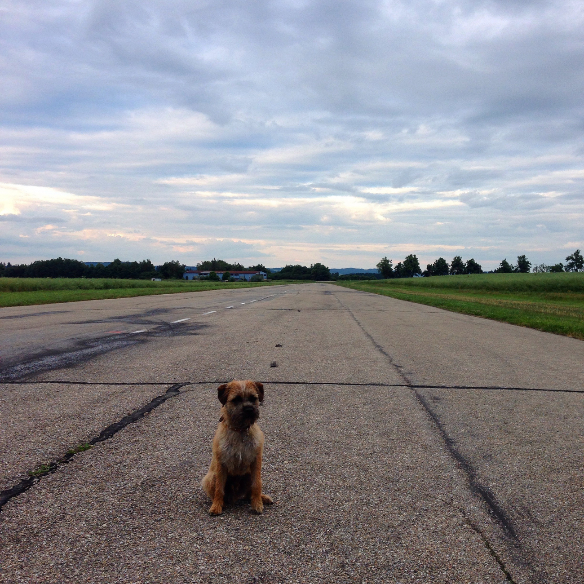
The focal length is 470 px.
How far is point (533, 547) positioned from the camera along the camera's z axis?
9.14 feet

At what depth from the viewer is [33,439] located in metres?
4.30

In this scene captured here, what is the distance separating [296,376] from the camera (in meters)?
7.29

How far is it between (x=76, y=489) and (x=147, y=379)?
3551mm

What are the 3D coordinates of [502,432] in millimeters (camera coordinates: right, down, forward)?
(2166, 1452, 4863)

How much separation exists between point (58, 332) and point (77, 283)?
37856 mm

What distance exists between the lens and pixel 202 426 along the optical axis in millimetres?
4816

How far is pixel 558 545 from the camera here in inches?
111

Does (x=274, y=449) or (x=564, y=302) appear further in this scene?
(x=564, y=302)

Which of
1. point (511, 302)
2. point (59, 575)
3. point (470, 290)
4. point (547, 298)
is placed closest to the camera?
point (59, 575)

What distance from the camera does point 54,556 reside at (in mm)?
2590

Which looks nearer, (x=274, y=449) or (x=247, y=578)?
(x=247, y=578)

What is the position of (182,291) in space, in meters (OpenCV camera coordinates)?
(-11.06, -0.07, 47.69)

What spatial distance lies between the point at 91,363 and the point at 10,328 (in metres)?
6.48

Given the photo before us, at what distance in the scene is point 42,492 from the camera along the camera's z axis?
130 inches

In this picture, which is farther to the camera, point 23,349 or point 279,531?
point 23,349

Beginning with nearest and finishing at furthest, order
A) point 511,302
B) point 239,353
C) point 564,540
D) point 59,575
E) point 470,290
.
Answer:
point 59,575
point 564,540
point 239,353
point 511,302
point 470,290

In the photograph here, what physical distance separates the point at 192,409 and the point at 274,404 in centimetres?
97

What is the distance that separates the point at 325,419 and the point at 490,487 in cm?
192

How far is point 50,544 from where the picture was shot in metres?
2.69

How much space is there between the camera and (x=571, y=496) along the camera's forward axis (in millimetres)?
3447

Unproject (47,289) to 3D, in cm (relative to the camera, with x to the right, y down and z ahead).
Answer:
(-2146, -26, 4138)

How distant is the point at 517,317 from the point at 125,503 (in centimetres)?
1922
